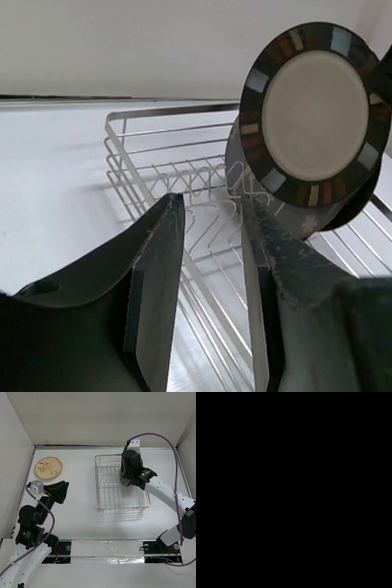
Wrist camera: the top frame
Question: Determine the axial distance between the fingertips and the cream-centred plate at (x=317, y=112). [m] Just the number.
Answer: 0.297

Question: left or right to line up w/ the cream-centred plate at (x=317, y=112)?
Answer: right

